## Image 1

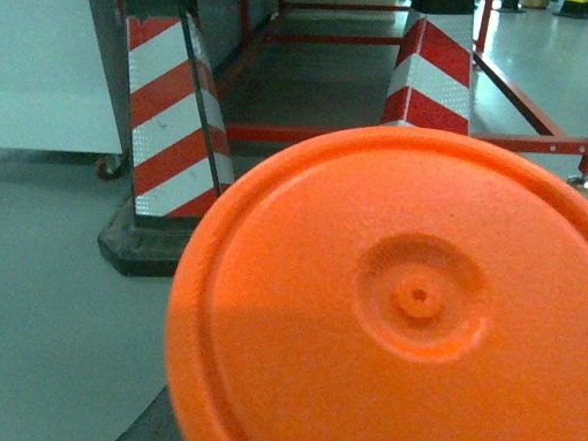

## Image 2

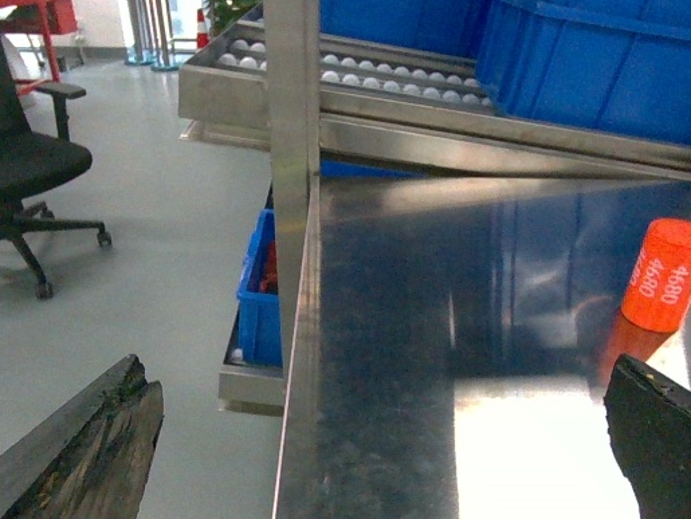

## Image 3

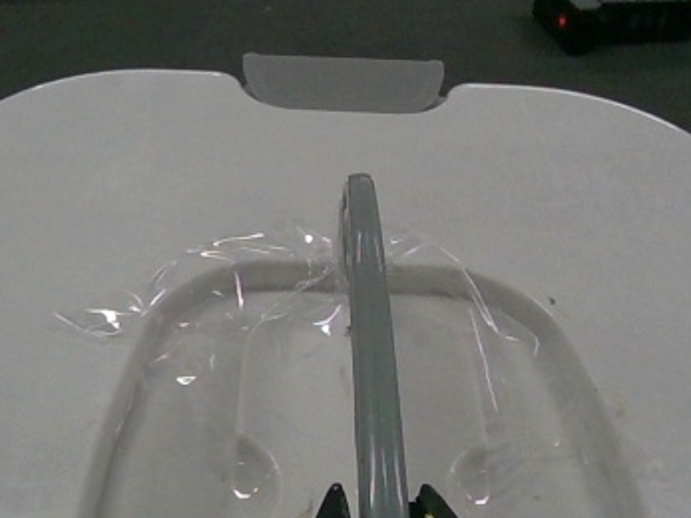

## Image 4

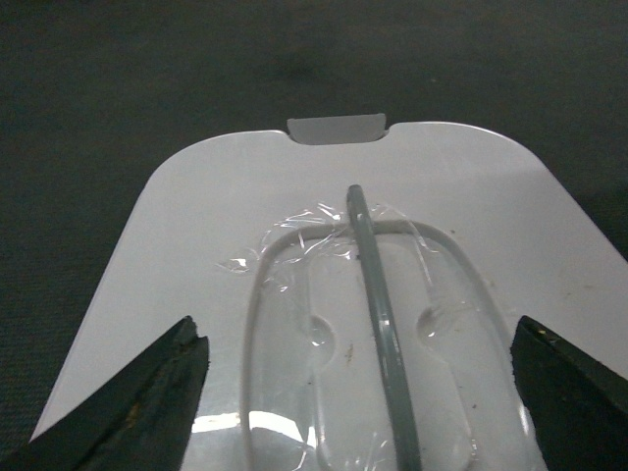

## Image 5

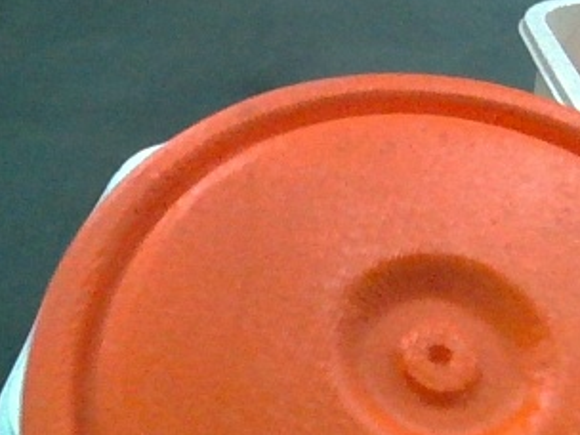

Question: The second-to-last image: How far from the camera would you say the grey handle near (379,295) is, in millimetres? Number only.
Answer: 144

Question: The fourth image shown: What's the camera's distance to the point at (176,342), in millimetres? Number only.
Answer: 84

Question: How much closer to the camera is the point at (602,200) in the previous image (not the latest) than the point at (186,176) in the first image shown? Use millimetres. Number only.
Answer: 717

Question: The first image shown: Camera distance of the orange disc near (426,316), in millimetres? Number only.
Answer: 71

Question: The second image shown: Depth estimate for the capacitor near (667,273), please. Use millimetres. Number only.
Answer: 429

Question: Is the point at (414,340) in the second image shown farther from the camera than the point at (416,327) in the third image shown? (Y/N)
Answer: Y

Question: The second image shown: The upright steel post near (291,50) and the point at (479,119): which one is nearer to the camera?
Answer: upright steel post near (291,50)

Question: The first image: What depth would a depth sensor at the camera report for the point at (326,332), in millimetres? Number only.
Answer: 74

